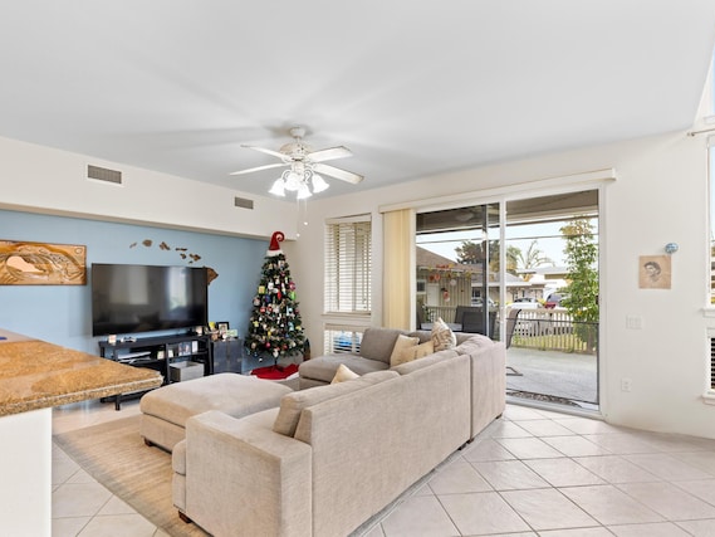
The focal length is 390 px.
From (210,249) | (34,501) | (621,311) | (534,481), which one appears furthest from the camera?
(210,249)

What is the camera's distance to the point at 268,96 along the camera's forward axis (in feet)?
8.81

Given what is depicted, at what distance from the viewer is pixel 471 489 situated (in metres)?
2.57

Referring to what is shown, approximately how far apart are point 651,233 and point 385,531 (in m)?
3.41

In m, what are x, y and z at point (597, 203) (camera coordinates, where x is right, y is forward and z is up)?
(2.39, 3.98, 0.65)

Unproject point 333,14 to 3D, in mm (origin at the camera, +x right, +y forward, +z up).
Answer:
(-120, 1897, 1245)

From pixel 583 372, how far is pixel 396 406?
9.65 ft

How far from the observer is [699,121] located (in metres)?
3.44

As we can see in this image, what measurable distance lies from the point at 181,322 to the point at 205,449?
328 centimetres

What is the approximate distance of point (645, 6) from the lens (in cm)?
194

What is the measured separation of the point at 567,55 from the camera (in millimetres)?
2314

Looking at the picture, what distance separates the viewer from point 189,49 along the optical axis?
2149 mm

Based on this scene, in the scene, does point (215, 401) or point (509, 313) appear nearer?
point (215, 401)

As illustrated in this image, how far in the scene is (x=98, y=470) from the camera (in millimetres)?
2690

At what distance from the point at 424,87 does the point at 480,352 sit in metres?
2.21

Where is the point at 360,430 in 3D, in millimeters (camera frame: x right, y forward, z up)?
(10, 2022, -845)

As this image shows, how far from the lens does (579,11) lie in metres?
1.95

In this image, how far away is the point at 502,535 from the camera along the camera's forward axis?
211cm

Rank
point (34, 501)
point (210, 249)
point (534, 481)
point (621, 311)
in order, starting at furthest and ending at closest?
point (210, 249), point (621, 311), point (534, 481), point (34, 501)

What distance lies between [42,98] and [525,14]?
10.4ft

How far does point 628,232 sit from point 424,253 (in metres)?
2.19

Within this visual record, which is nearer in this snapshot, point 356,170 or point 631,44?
point 631,44

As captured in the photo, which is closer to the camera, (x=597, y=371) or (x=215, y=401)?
(x=215, y=401)
